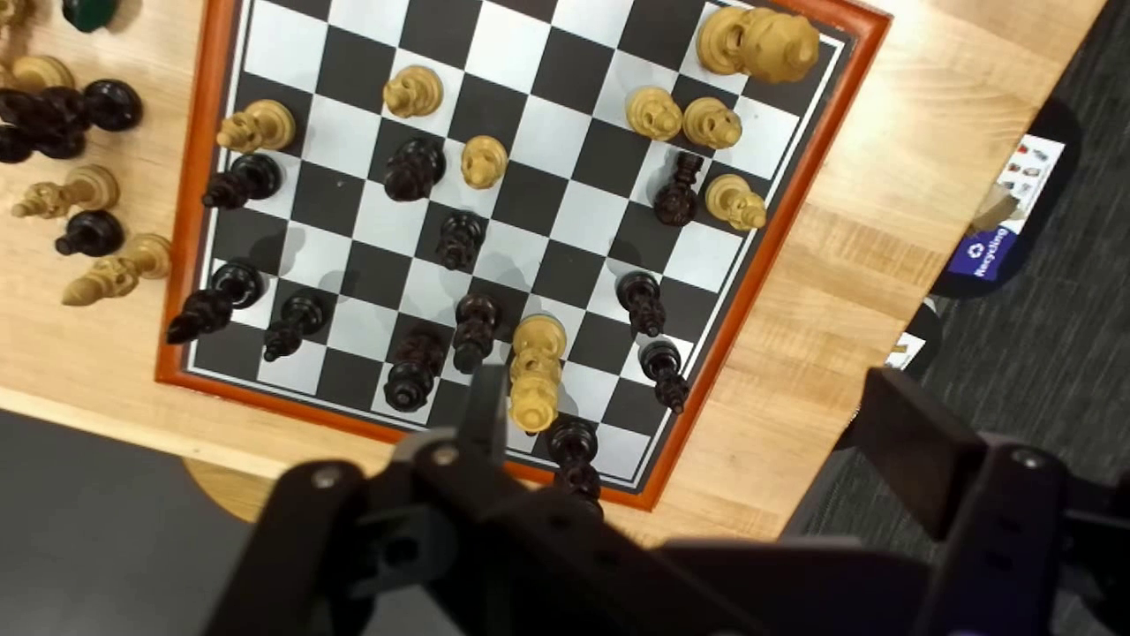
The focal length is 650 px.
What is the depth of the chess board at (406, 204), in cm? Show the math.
Actual span ~ 37.3 cm
Endpoints: (184, 173), (772, 257)
Apparent span = sqrt((772 - 184)**2 + (257 - 173)**2) = 594 px
Depth = focal length * actual span / apparent span = 650 * 37.3 / 594 = 40.8 cm
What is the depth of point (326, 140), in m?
0.384
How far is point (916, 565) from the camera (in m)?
0.092
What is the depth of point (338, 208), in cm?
40.0
